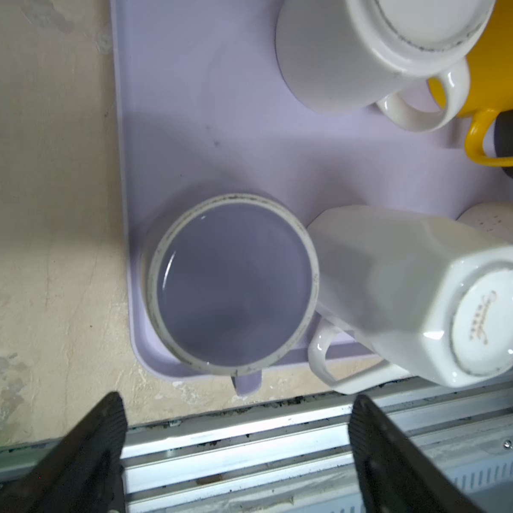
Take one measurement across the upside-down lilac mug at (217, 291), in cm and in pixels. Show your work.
Physical size ~ 7.3 cm
Opposite edges: (167, 349), (290, 211)
Size in the image = sqrt((290 - 167)**2 + (349 - 211)**2) = 185 px
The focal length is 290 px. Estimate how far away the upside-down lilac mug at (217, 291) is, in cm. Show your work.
Depth = focal length * physical size / size in the image = 290 * 7.3 / 185 = 11.4 cm
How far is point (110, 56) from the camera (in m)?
0.173
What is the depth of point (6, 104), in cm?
16.6
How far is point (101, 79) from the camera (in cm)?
17.4
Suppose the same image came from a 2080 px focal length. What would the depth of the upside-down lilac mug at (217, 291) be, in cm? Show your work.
Depth = focal length * physical size / size in the image = 2080 * 7.3 / 185 = 82.1 cm
